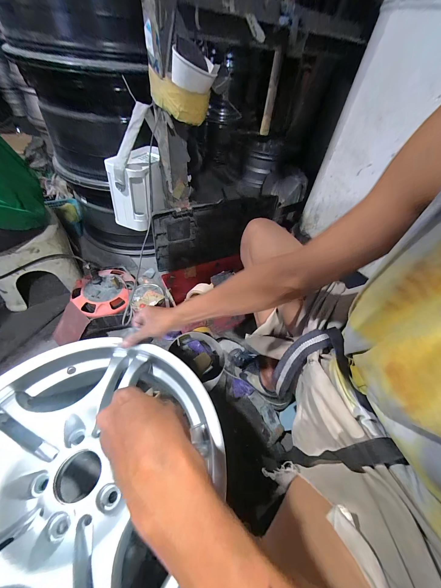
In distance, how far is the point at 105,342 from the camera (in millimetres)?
482

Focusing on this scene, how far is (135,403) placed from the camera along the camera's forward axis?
8.01 inches

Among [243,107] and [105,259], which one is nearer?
[105,259]

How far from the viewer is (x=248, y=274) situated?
0.400m

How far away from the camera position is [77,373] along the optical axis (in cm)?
48.5

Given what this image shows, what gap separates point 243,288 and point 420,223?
24.4 centimetres

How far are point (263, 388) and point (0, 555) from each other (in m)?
0.507

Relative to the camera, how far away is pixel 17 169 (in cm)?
56.9

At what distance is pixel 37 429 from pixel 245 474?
16.80 inches

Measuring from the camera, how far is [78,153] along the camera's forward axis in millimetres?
678

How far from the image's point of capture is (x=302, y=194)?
44.34 inches

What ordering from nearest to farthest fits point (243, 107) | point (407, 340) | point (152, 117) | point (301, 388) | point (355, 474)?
point (407, 340) < point (355, 474) < point (301, 388) < point (152, 117) < point (243, 107)

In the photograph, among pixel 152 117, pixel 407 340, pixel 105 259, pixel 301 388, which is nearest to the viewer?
pixel 407 340

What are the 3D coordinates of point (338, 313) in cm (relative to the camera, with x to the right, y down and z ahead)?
(22.5, 3.7, 42.7)

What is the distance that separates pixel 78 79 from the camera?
20.24 inches

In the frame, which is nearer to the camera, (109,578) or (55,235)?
(109,578)

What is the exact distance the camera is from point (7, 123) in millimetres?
1349

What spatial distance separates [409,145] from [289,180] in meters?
1.014

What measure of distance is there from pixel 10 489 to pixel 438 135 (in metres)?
0.658

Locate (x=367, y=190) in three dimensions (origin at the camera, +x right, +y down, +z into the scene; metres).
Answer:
(0.339, -0.239, 0.517)

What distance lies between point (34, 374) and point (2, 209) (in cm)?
37.2

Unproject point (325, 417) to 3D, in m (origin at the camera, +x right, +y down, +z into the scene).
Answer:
(0.149, 0.175, 0.318)
